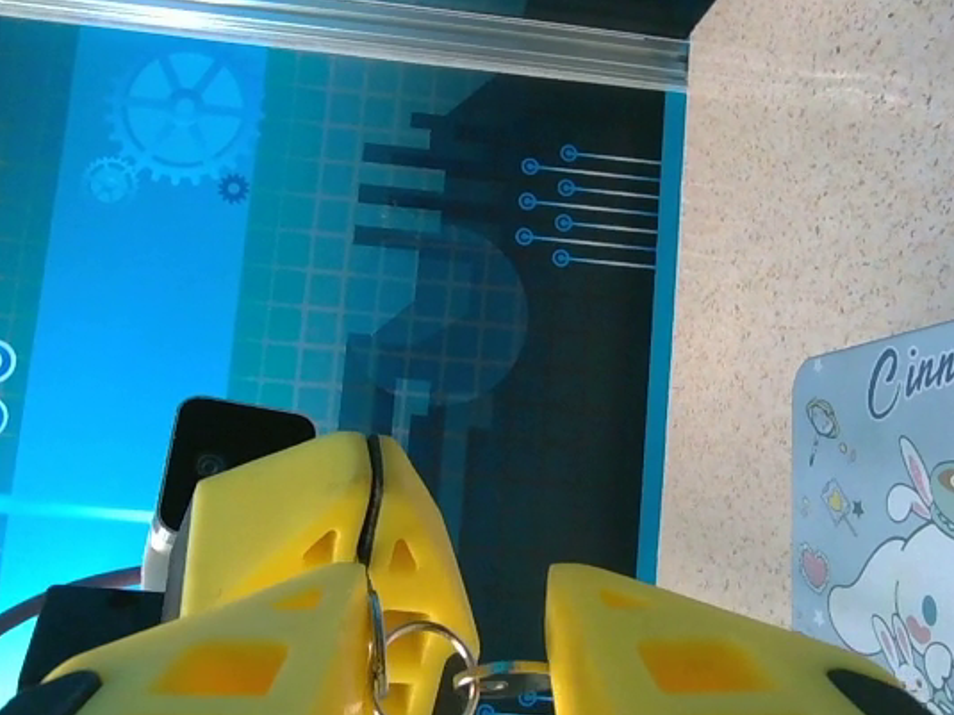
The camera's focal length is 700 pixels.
Estimate how far the pale blue cartoon-printed tin box located at (901, 419) sits to the left or right of the gripper tips. I need it in cm. Number only. Count left as positive.
-14.0

Along the approach axis, how far is the pale blue cartoon-printed tin box located at (901, 419) ahead of the jaws? I need it in cm. Number only.
11.5

